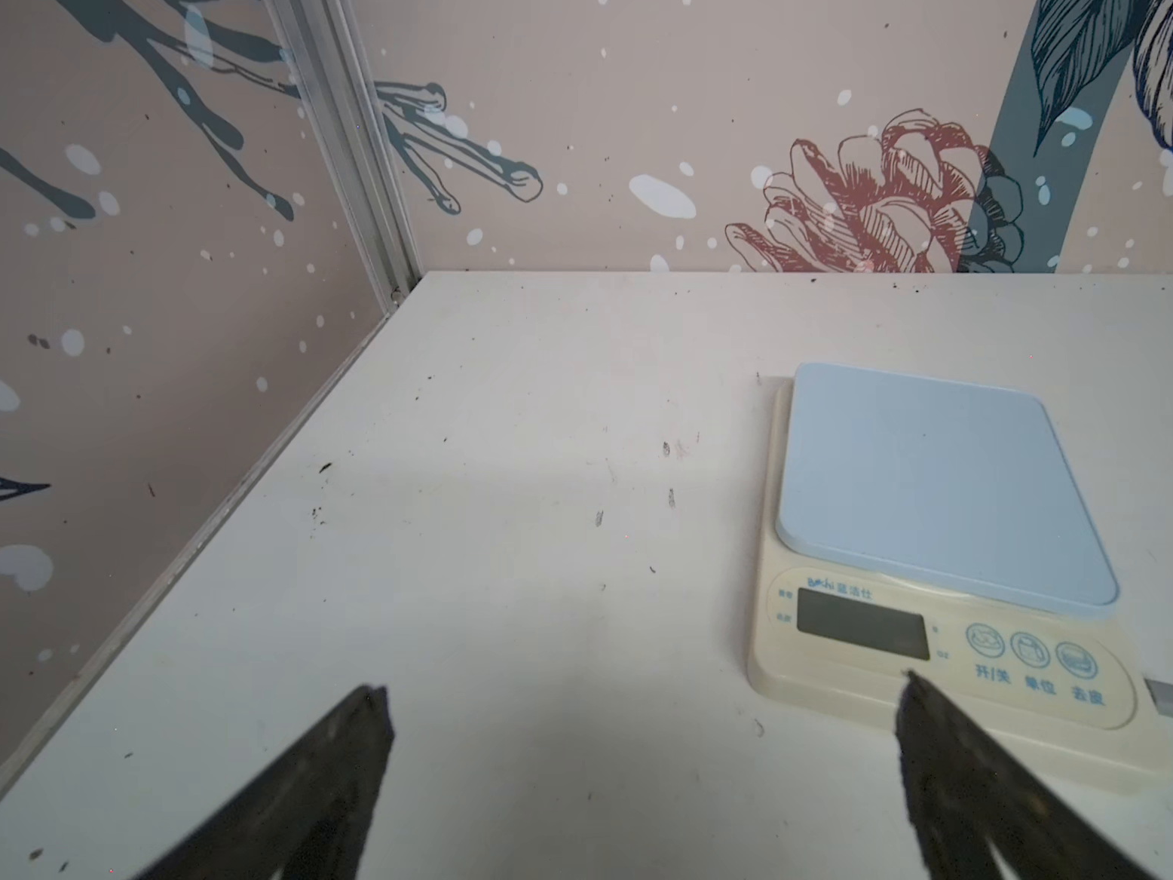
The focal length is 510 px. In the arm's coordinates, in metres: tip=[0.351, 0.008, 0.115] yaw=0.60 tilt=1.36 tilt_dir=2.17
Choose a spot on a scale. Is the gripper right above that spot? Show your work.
Scale: pixel (933, 557)
Spot straight below the gripper: (641, 863)
Gap right in the picture ≈ 0.124 m
Gap up in the picture ≈ 0.086 m
Picture right, in the arm's axes = (cos(yaw), sin(yaw)) = (cos(0.60), sin(0.60)) = (0.825, 0.565)
Picture up, in the arm's axes = (-sin(yaw), cos(yaw)) = (-0.565, 0.825)
Move = gap right · picture right + gap up · picture up = 0.124 · (0.825, 0.565) + 0.086 · (-0.565, 0.825) = (0.054, 0.141) m
Target = tip + move = (0.351, 0.008) + (0.054, 0.141) = (0.405, 0.149) m
Length of the move = √(0.054² + 0.141²) = 0.151 m
Lined up (within 0.02 m)? 0.151 ≥ 0.02, so no
